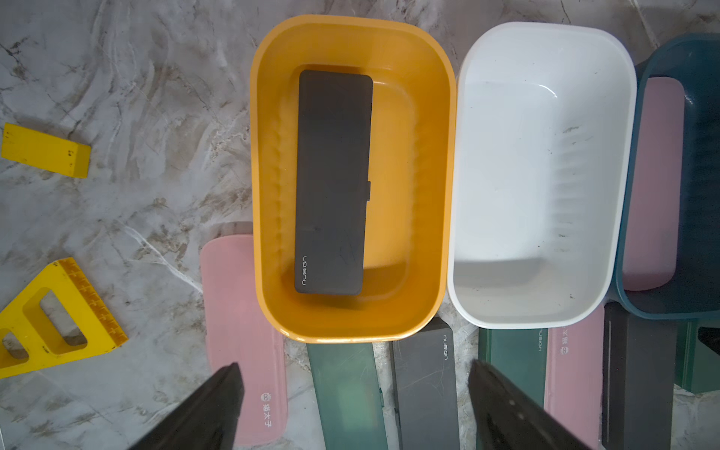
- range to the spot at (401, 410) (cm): 27.6
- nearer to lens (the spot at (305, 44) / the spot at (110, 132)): spot at (305, 44)
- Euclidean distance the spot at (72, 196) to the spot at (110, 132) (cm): 7.0
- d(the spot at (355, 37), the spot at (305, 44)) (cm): 4.1
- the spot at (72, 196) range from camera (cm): 24.6
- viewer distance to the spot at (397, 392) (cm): 27.4
